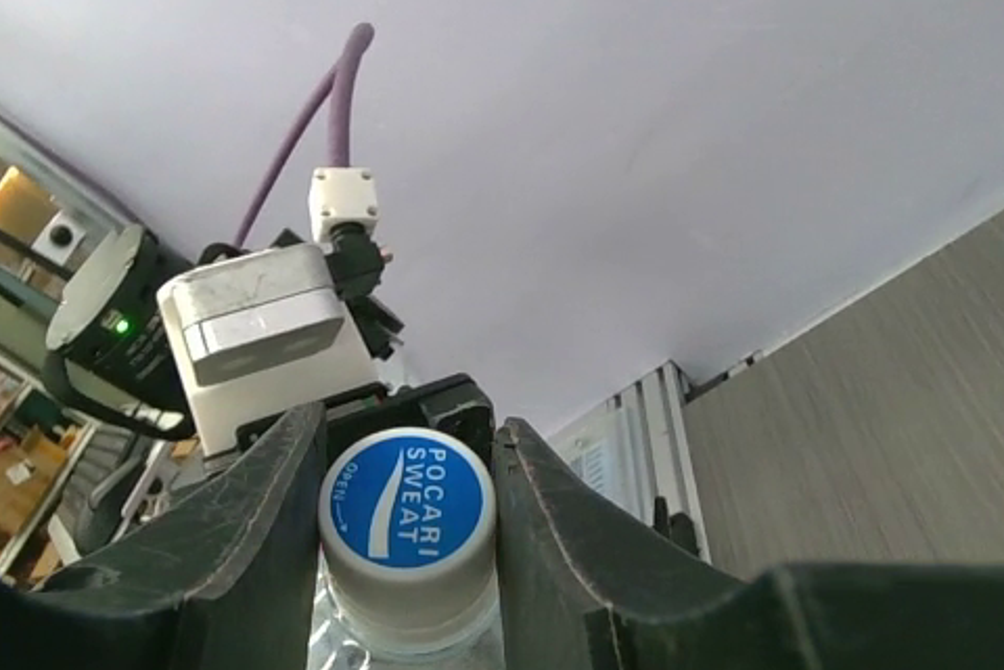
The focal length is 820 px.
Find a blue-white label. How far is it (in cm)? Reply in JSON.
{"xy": [408, 503], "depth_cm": 12.7}
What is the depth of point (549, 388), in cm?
94.9
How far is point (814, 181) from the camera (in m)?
0.76
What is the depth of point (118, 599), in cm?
6.3
